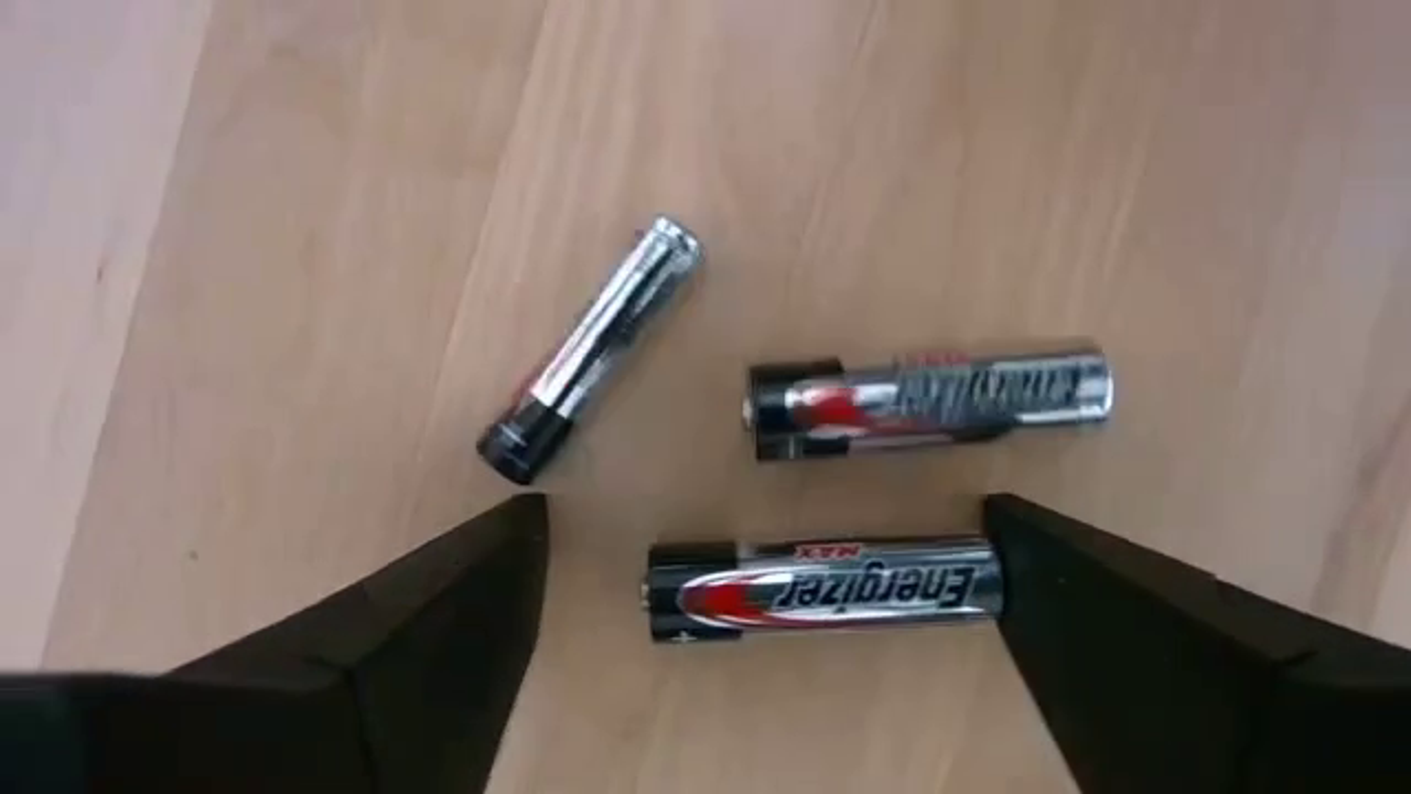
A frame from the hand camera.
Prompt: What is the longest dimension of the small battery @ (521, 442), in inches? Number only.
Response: 1.7

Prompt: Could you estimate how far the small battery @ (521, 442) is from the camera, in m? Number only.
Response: 0.102

